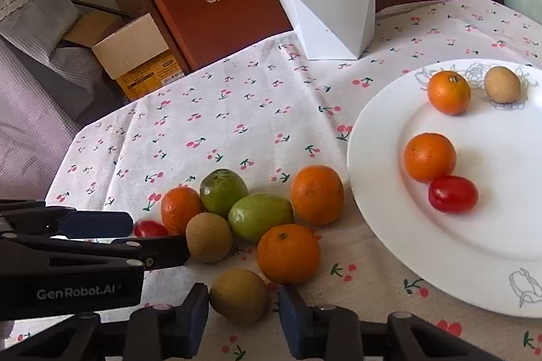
In this image, would the red tomato at 453,194 be right or left of the brown fruit at 240,296?
Answer: Right.
In this wrist-camera shot, is the brown fruit at 240,296 to the right or the left of the white plate at 533,233?
Answer: Left.
As the frame is displayed, does the brown fruit at 240,296 sit down or up from the white plate at 533,233?
Answer: Down.
Is the 0.63 inches finger gap wide enough to fit the brown fruit at 240,296? (Y/N)
Answer: N.
